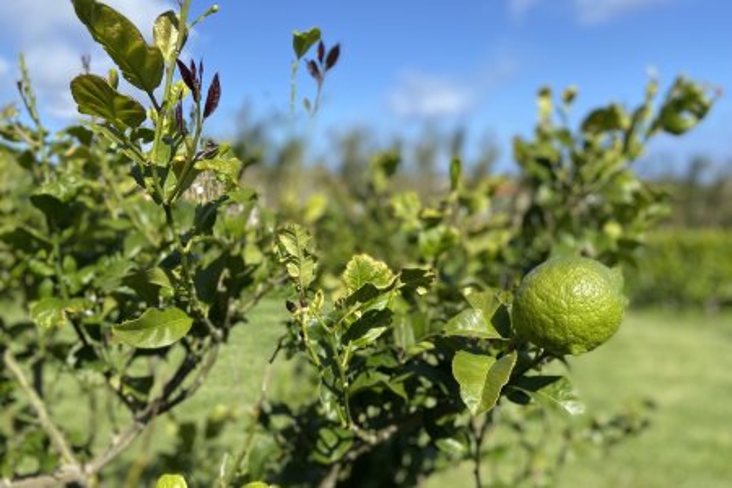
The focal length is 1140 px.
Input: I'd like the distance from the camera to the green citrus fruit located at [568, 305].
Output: 29.7 inches
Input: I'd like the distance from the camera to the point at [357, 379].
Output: 33.4 inches
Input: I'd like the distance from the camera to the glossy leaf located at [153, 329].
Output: 31.4 inches
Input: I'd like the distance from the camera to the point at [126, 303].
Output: 37.6 inches
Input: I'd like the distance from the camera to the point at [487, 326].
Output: 31.7 inches
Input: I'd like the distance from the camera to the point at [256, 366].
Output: 40.7 inches
